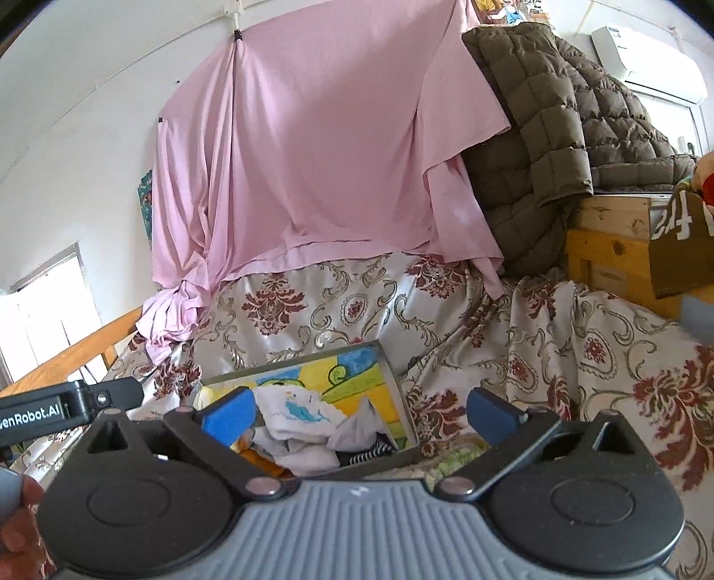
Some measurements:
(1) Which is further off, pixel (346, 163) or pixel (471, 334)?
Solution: pixel (346, 163)
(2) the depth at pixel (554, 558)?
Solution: approx. 3.3 centimetres
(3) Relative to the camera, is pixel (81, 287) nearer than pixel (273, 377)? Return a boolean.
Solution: false
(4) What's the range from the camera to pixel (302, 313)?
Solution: approx. 68.7 centimetres
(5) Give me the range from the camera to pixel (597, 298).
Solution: approx. 39.7 centimetres
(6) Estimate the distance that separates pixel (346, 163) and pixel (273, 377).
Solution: approx. 71.0 centimetres
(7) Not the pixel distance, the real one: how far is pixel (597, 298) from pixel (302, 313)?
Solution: approx. 55.2 centimetres
